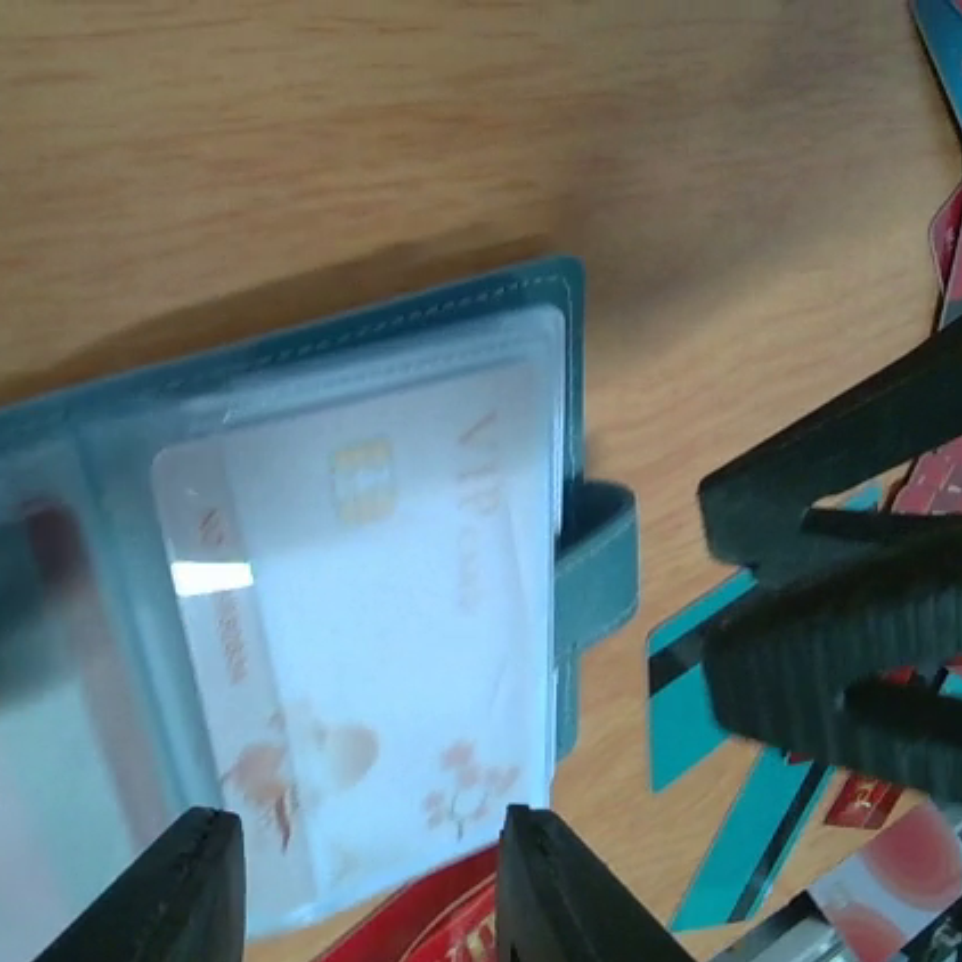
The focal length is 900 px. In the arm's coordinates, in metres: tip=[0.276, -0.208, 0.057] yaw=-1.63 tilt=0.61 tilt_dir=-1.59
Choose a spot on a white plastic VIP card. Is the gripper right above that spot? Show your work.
White plastic VIP card: at (363, 545)
Where the gripper would land: (222, 696)
Error right in the image: about 0.022 m
Error up in the image: about 0.018 m
Image right, in the arm's axes = (cos(yaw), sin(yaw)) = (cos(-1.63), sin(-1.63)) = (-0.059, -0.998)
Image up, in the arm's axes = (-sin(yaw), cos(yaw)) = (0.998, -0.059)
Move = error right * image right + error up * image up = 0.022 * (-0.059, -0.998) + 0.018 * (0.998, -0.059) = (0.017, -0.023) m
New position = tip + move = (0.276, -0.208) + (0.017, -0.023) = (0.293, -0.231) m
Distance to move = sqrt(0.017^2 + (-0.023)^2) = 0.029 m
Lined up (within 0.02 m)? 0.029 >= 0.02, so no
